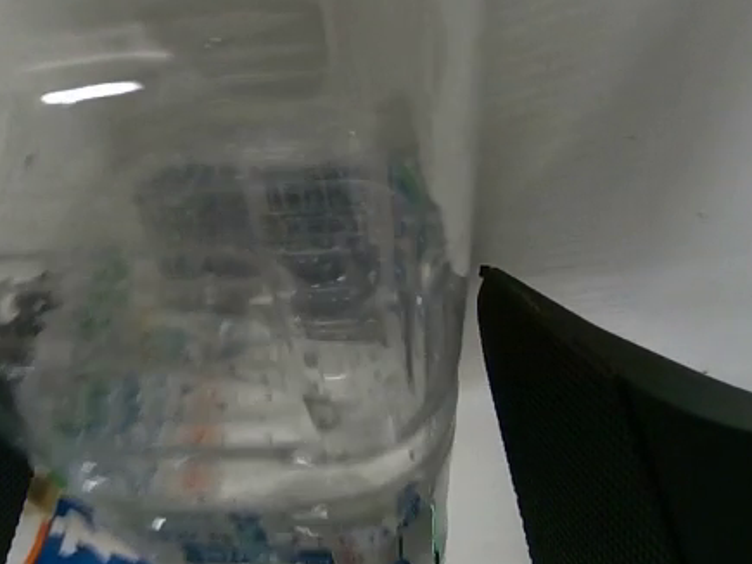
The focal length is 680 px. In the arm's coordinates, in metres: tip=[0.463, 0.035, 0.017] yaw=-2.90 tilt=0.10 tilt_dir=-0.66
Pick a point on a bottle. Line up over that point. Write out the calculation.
Bottle: pixel (125, 38)
Going straight down, the gripper lands at: (276, 273)
Offset right in the image ≈ -0.023 m
Offset up in the image ≈ 0.060 m
Image right, in the arm's axes = (cos(yaw), sin(yaw)) = (cos(-2.90), sin(-2.90)) = (-0.971, -0.239)
Image up, in the arm's axes = (-sin(yaw), cos(yaw)) = (0.239, -0.971)
Move = offset right · image right + offset up · image up = -0.023 · (-0.971, -0.239) + 0.060 · (0.239, -0.971) = (0.037, -0.053) m
New position = tip + move = (0.463, 0.035) + (0.037, -0.053) = (0.500, -0.018) m
Length of the move = √(0.037² + (-0.053)²) = 0.065 m
Lined up before the move (within 0.02 m)? 0.065 ≥ 0.02, so no
